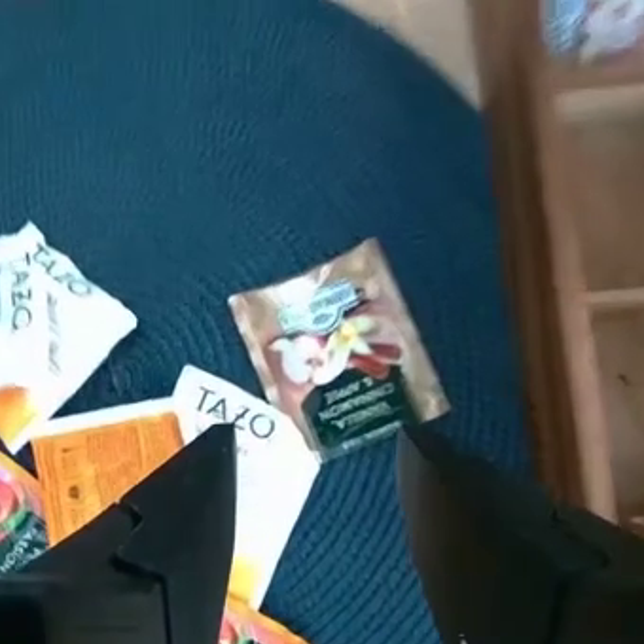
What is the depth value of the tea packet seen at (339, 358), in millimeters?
253 mm

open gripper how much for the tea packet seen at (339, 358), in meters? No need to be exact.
0.07 m

